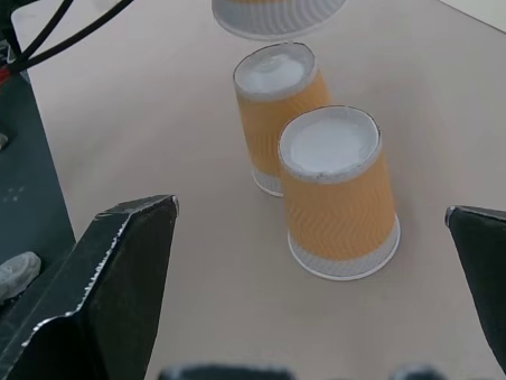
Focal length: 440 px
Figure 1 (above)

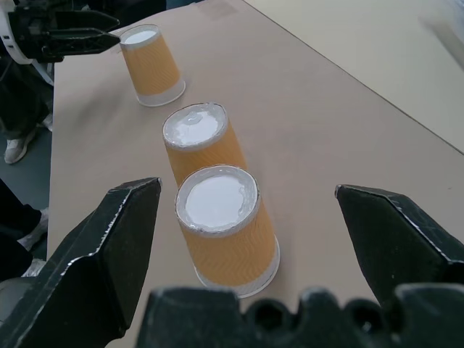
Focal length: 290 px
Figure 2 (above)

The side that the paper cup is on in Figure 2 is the left.
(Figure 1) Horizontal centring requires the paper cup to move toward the left.
